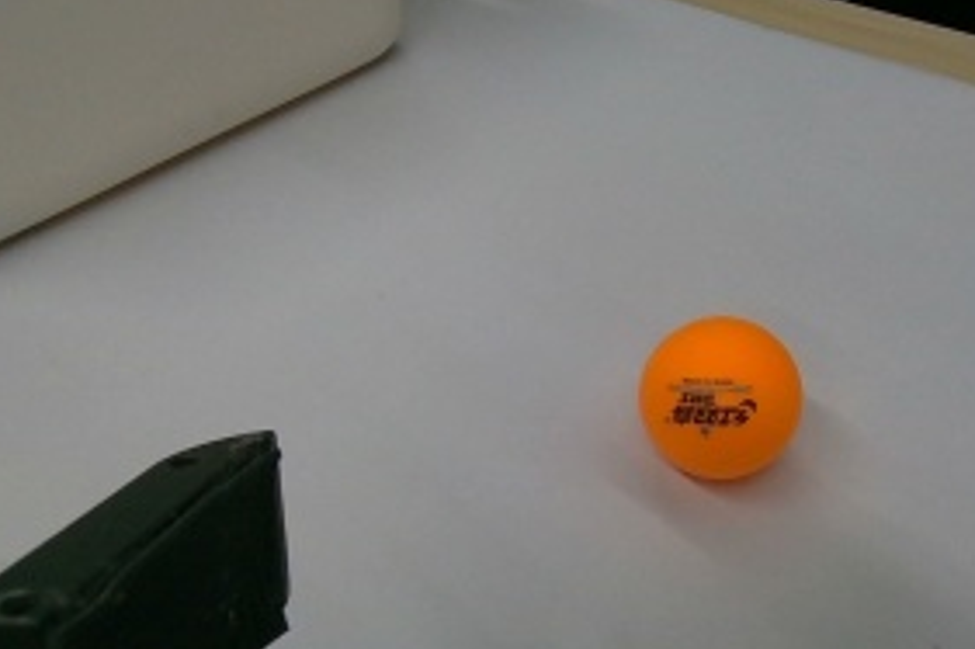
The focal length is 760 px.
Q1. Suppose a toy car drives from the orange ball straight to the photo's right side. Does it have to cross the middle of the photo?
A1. no

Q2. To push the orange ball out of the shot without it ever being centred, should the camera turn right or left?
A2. left

